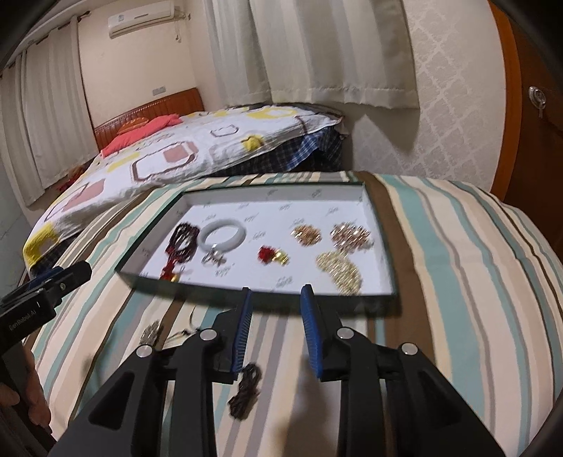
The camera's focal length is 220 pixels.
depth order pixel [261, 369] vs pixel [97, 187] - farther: Pixel [97, 187].
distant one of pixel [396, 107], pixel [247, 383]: Pixel [396, 107].
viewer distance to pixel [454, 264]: 7.8 inches.
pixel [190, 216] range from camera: 14.5 inches.
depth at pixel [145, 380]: 1.8 inches.
